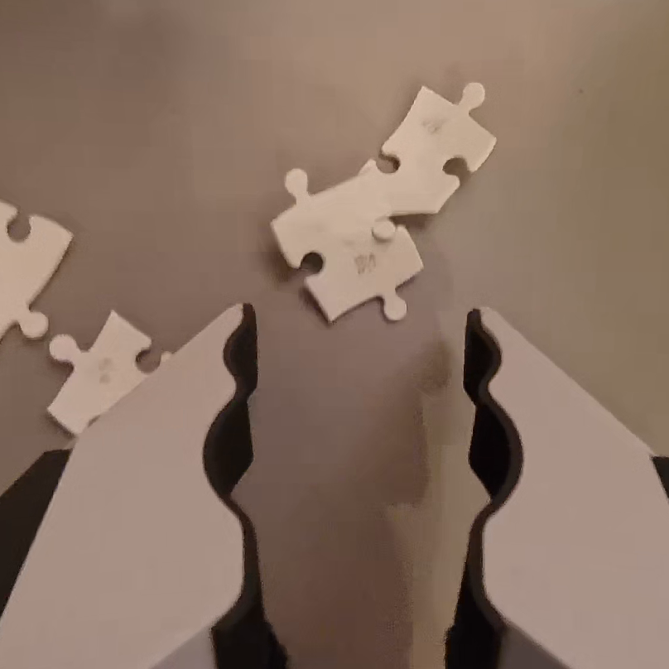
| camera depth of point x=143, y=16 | 6.6 inches |
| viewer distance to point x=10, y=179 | 6.2 inches |
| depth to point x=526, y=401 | 4.0 inches |
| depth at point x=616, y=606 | 2.7 inches |
